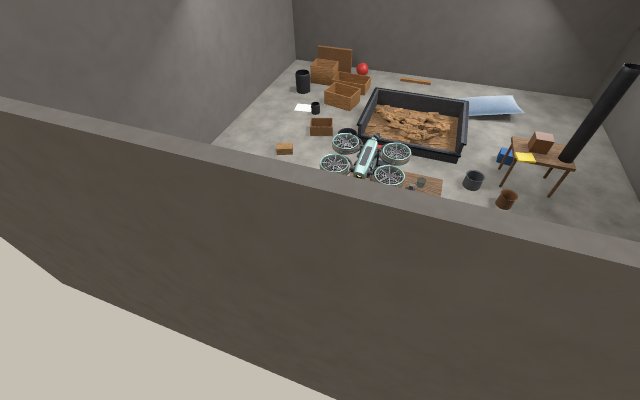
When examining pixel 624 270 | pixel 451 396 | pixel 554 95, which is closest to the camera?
pixel 624 270

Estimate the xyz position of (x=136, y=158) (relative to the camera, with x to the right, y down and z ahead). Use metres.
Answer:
(-0.653, -0.148, 1.073)

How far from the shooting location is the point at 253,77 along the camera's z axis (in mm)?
6354

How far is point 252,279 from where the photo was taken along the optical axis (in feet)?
4.850

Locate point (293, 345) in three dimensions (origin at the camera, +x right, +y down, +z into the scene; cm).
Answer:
(-17.9, 98.2, 203.4)

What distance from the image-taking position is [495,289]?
0.885m

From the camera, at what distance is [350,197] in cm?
82.7

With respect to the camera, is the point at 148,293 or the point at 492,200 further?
the point at 492,200

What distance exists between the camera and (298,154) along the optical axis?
5.286 m

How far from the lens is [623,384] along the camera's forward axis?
0.996m

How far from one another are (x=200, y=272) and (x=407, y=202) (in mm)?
1304

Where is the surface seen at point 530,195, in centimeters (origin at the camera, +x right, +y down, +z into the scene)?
(315.6, -6.7, 451.7)

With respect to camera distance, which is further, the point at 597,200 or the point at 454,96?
the point at 454,96

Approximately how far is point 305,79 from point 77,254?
5.415 metres

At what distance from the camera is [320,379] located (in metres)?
2.448

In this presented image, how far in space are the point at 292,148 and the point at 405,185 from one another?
2327 mm

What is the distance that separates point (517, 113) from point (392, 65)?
9.751 feet

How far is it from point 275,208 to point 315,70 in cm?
660.1

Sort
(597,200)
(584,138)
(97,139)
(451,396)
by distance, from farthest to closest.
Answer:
(597,200)
(584,138)
(451,396)
(97,139)

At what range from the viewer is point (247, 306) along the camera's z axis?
1.797 meters

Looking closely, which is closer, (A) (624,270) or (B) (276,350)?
(A) (624,270)

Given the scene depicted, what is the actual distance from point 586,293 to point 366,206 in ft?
1.965

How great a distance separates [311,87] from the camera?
22.915ft
